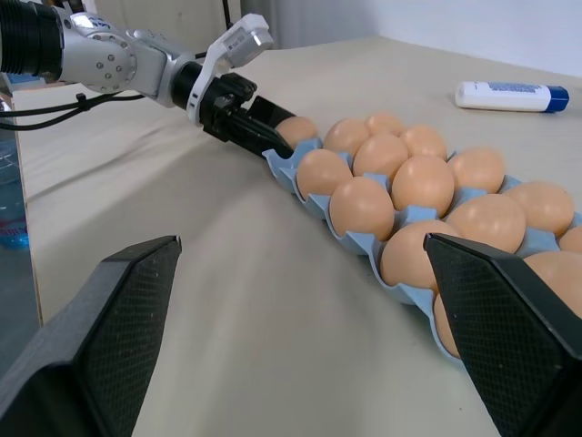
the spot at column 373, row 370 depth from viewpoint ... 18.7 cm
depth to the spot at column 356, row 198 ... 23.0 cm
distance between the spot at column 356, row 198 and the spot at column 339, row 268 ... 5.3 cm
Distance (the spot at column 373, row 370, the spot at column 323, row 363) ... 2.6 cm
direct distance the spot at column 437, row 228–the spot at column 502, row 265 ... 14.2 cm
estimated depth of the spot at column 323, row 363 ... 19.1 cm
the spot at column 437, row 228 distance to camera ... 20.7 cm
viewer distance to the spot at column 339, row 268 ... 25.2 cm
